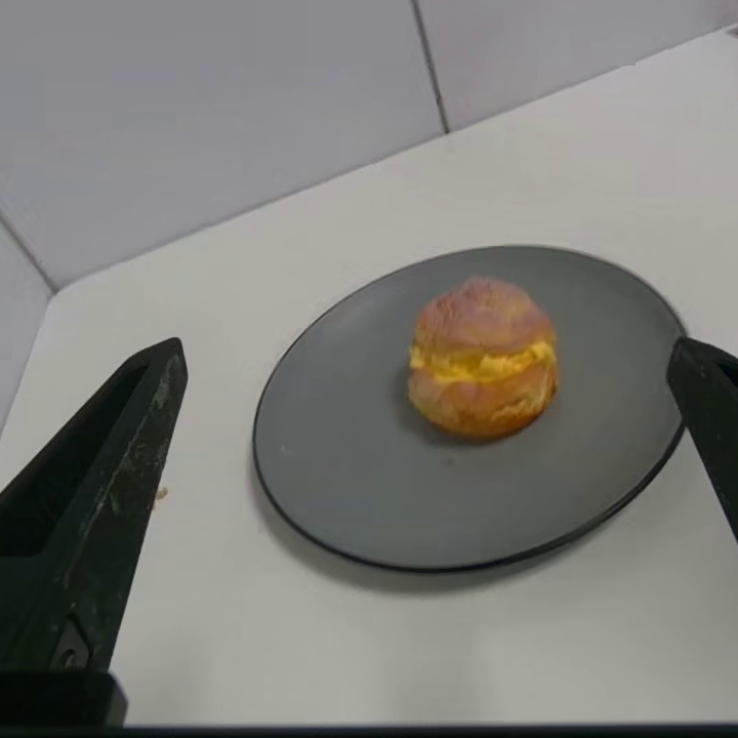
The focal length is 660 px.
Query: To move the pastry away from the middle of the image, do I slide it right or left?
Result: right
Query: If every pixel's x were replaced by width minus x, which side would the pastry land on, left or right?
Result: left
